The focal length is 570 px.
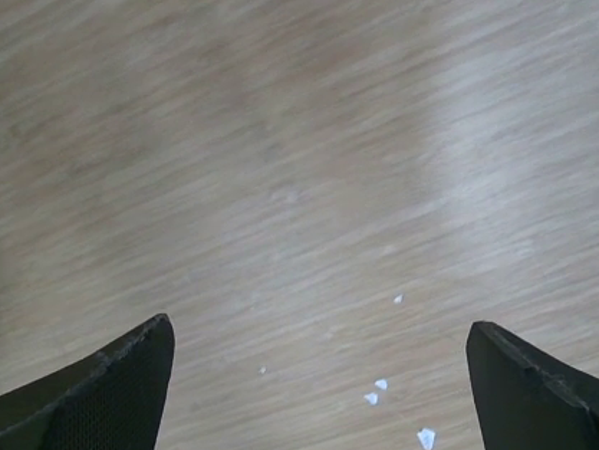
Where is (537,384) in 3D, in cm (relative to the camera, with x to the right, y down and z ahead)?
(4.3, 2.9, 9.8)

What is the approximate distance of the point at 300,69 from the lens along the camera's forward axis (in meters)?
0.24

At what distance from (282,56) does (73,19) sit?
0.09 m

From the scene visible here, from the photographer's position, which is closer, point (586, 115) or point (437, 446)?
point (586, 115)

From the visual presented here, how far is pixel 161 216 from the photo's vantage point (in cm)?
26.8

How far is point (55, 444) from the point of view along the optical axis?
85 mm

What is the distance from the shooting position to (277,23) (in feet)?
0.76

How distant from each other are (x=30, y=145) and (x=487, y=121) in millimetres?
201

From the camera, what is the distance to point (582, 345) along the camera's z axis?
0.884 feet

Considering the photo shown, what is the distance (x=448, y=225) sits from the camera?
0.25m

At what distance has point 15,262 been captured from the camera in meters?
0.28

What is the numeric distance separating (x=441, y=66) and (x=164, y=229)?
144 mm

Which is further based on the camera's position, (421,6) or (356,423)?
(356,423)

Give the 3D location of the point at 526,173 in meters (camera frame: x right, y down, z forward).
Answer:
(0.099, -0.023, 0.241)

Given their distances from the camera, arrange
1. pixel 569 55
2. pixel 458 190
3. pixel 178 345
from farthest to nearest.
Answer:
pixel 178 345 > pixel 458 190 > pixel 569 55

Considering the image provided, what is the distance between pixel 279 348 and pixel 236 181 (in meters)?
0.09

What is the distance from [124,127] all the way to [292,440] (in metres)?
0.19

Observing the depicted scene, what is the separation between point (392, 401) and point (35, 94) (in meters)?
0.23

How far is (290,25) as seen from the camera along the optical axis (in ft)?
0.76

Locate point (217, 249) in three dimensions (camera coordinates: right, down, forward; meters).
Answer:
(-0.038, 0.012, 0.271)

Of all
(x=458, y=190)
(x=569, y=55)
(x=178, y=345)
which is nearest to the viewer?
(x=569, y=55)

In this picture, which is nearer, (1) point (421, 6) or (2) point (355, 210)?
(1) point (421, 6)

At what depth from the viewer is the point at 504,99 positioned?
23.1 cm
